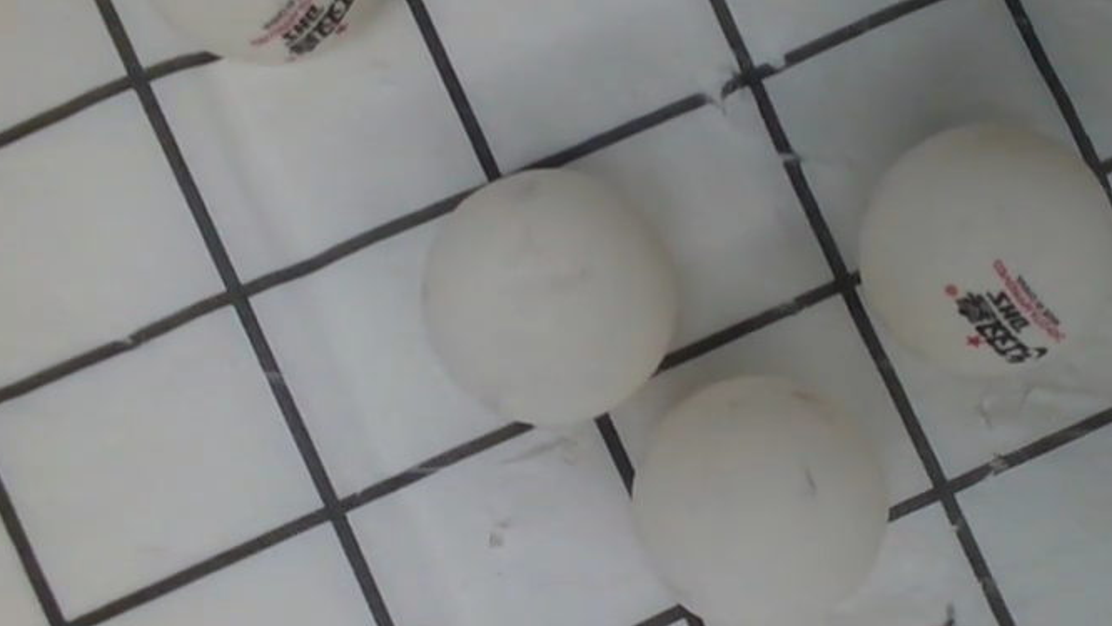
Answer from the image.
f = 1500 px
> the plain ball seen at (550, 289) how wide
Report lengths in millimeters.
39 millimetres.
